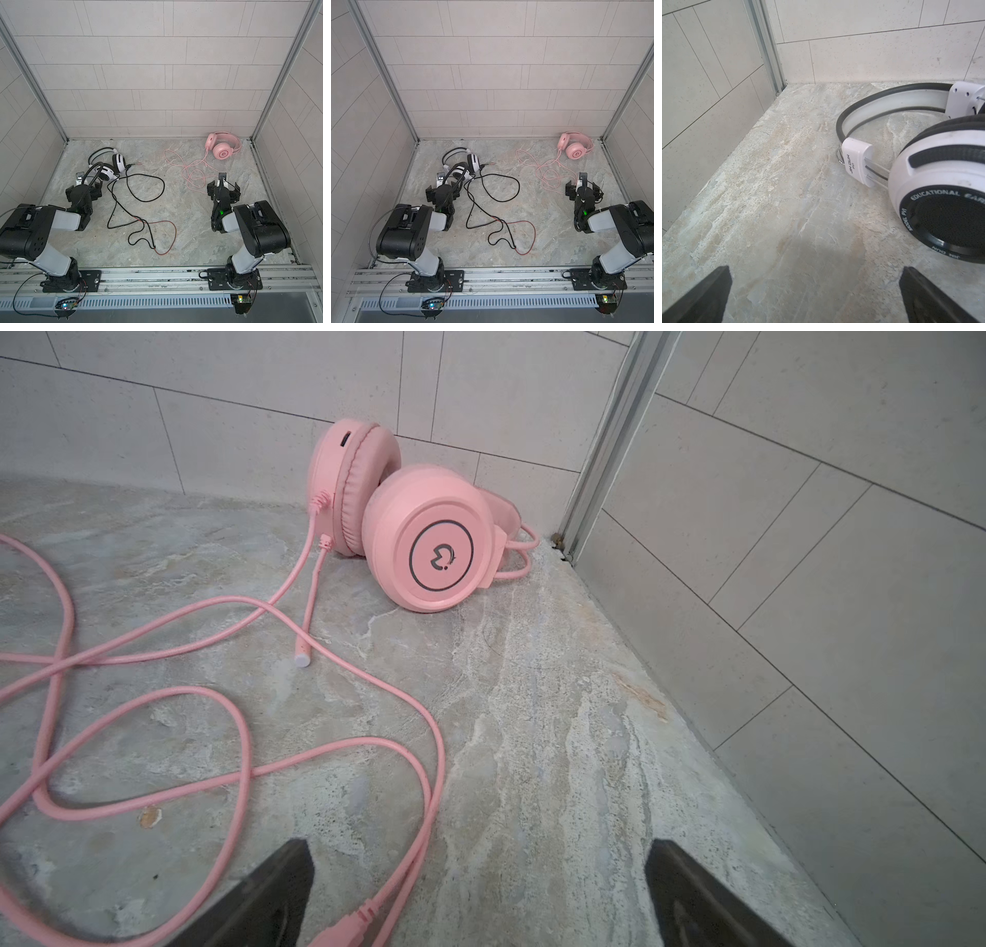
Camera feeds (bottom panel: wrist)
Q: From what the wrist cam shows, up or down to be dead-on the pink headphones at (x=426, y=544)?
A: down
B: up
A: B: up
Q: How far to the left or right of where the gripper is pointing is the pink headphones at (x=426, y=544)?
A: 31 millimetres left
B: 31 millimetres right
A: A: 31 millimetres left
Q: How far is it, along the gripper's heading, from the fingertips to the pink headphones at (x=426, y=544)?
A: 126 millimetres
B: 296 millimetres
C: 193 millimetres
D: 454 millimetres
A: C: 193 millimetres
